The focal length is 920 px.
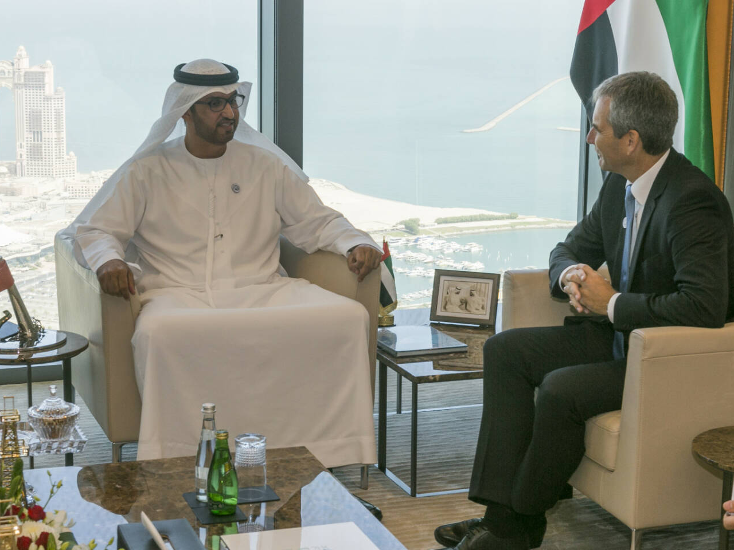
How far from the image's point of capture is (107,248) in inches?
121

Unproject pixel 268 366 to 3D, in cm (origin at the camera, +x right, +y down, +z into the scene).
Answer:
(-32, 30, 300)

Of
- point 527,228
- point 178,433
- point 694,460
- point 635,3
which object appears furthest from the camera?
point 527,228

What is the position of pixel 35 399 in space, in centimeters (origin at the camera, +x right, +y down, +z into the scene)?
(-145, 54, 400)

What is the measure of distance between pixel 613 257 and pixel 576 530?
0.88 meters

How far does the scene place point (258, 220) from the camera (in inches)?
141

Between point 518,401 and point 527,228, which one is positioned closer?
point 518,401

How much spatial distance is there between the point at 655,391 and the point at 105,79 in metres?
2.89

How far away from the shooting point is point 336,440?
10.2ft

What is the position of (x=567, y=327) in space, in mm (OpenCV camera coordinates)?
(649, 171, 2958)

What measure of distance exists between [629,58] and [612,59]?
0.26 ft

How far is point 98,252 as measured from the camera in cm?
305

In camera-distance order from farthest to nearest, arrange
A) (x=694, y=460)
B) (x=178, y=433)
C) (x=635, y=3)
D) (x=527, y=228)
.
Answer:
(x=527, y=228), (x=635, y=3), (x=178, y=433), (x=694, y=460)

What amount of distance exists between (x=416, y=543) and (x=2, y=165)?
2.58 meters

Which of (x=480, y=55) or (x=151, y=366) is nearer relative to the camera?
(x=151, y=366)

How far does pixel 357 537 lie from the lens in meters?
1.85

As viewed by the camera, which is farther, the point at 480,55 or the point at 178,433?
the point at 480,55

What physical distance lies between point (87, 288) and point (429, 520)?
1371mm

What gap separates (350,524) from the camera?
1921 mm

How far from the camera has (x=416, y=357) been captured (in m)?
3.23

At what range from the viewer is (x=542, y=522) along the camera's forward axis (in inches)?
105

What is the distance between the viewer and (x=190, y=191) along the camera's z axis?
3.49m

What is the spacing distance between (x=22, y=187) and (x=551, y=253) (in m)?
2.42
